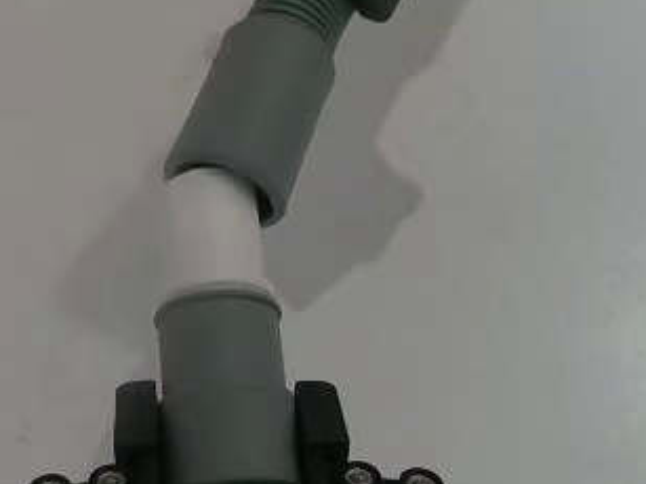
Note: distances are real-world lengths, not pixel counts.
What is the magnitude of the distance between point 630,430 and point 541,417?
2.5cm

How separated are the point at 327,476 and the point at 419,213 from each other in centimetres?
16.2

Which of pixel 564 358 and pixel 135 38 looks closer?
pixel 564 358

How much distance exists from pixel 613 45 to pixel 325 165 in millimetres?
114

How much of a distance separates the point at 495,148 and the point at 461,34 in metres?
0.055

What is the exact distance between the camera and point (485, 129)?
31.9cm

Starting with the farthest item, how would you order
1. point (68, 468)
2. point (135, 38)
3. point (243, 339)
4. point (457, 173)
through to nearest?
1. point (135, 38)
2. point (457, 173)
3. point (68, 468)
4. point (243, 339)

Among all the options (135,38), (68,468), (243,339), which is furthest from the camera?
(135,38)

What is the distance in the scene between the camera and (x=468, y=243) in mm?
297

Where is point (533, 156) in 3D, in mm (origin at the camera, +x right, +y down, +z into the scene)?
(73, -29, 310)

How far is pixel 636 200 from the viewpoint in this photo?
0.297m

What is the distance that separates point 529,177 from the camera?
0.306 m

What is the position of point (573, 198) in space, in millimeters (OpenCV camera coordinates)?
(84, -14, 300)

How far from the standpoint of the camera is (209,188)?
0.174 metres

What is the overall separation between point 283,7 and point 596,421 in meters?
0.160

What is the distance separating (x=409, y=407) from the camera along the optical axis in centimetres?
27.1

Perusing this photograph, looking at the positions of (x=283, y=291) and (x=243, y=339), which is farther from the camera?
(x=283, y=291)

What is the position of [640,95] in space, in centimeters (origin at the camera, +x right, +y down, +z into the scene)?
(11.1, -5.1, 31.7)

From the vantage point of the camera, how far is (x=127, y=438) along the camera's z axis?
0.502ft

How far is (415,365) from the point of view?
0.278 m

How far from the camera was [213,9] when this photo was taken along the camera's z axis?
0.370 m

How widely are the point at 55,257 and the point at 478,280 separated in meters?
0.159

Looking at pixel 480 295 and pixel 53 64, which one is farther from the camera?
pixel 53 64
